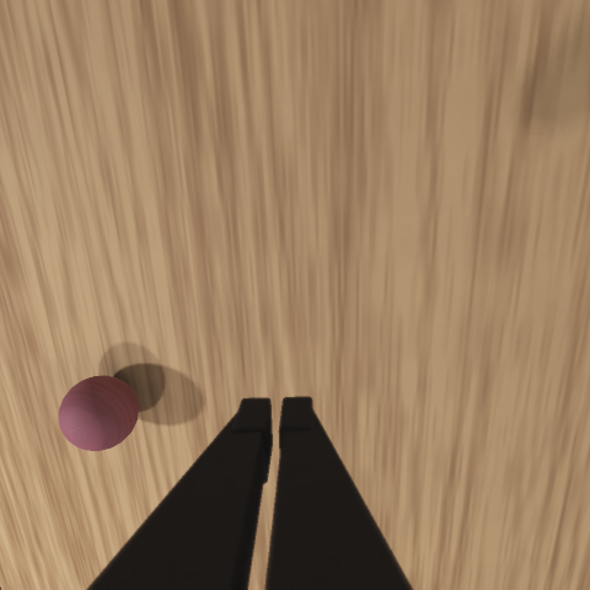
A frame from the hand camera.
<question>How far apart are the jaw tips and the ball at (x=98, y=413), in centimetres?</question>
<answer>16.6 cm.</answer>
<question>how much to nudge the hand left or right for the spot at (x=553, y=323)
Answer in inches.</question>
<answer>4.8 in right.</answer>
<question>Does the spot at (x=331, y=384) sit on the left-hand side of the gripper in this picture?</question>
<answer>No.</answer>
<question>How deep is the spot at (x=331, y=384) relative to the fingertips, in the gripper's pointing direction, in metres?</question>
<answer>0.117 m.</answer>
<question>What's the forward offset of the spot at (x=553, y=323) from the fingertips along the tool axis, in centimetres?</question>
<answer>8.2 cm.</answer>
